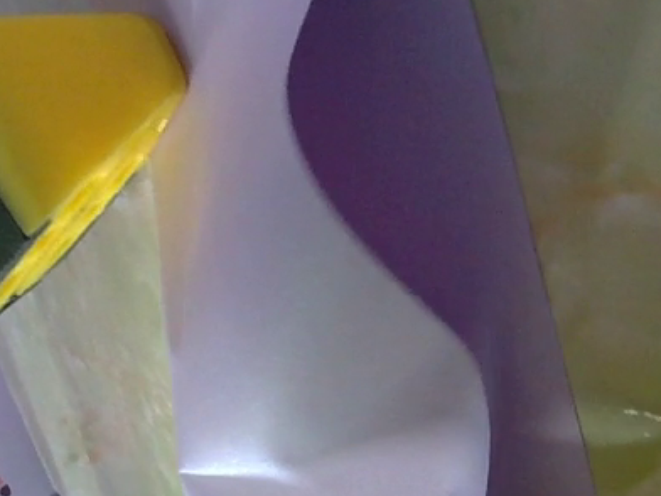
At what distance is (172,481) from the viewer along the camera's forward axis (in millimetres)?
245

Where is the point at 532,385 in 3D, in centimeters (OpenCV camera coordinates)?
(2.5, 1.7, 8.1)

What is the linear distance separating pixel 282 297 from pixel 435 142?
48 mm

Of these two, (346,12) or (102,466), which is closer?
(346,12)

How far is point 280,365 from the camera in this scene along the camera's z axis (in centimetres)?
12.4

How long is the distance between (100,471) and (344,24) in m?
0.354

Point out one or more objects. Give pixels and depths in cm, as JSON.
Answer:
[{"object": "paper", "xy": [321, 449], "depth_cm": 12.1}]

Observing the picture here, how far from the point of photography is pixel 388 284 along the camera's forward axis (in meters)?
0.095

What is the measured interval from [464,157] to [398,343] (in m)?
0.031

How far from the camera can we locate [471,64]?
0.073m

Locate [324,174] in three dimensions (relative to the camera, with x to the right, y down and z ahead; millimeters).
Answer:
(-1, -11, 100)

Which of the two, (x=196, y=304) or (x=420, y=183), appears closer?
(x=420, y=183)

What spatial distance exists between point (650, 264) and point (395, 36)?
3.9 cm

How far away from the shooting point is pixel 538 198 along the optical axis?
0.237 feet

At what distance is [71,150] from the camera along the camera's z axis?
10.8cm

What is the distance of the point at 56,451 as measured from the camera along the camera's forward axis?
511 mm

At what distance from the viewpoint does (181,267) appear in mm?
150

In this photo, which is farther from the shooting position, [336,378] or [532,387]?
[336,378]
